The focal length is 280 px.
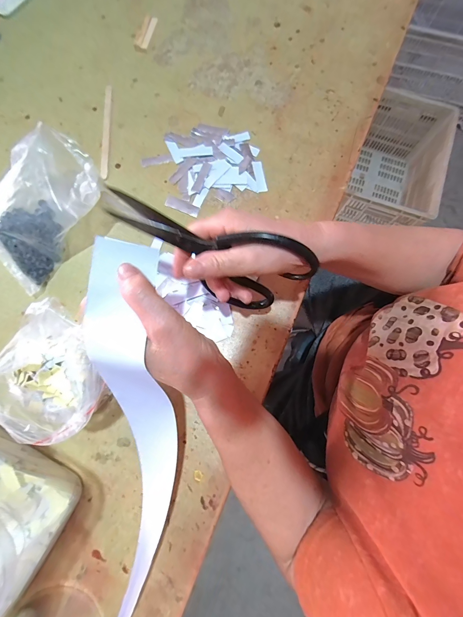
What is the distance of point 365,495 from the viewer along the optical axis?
9.20 inches

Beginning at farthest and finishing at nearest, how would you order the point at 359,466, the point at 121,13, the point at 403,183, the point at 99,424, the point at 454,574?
1. the point at 403,183
2. the point at 121,13
3. the point at 99,424
4. the point at 359,466
5. the point at 454,574

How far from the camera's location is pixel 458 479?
0.586ft

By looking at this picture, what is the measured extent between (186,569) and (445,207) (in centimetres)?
152.2

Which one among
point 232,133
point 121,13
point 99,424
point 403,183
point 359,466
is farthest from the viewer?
point 403,183

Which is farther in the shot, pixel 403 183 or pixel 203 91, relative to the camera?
pixel 403 183

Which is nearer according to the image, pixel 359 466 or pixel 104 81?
pixel 359 466

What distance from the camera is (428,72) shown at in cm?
115.7

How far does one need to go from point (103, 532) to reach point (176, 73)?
60.3 centimetres

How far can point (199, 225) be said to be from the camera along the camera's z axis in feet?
0.819

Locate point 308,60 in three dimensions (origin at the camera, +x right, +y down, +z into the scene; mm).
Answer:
(118, -379, 427)

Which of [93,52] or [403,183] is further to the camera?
[403,183]

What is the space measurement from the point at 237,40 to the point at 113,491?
2.126ft

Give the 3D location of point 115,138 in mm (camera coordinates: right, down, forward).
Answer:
(-164, -242, 397)

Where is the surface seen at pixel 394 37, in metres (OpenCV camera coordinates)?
(0.255, -0.425, 0.438)

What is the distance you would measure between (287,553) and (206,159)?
1.565ft

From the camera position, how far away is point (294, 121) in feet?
1.333

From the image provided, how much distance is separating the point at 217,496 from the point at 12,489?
195 millimetres

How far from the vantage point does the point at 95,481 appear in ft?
1.006

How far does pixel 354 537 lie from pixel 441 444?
11.8 centimetres

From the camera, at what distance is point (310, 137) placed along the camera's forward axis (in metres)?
0.399

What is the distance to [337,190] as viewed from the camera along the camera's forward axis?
1.246 ft

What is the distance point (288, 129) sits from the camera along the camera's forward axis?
407 millimetres
